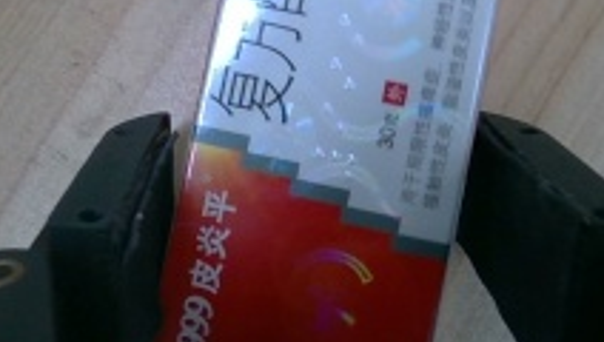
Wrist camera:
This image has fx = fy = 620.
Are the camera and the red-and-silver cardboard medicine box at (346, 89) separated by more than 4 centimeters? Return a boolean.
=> true
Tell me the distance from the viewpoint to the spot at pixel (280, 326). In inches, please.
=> 3.2
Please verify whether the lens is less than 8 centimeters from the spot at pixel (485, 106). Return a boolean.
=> false
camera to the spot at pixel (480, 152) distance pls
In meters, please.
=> 0.088
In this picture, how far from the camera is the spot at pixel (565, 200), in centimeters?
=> 7.2
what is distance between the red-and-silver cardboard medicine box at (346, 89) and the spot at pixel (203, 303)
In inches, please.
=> 1.3
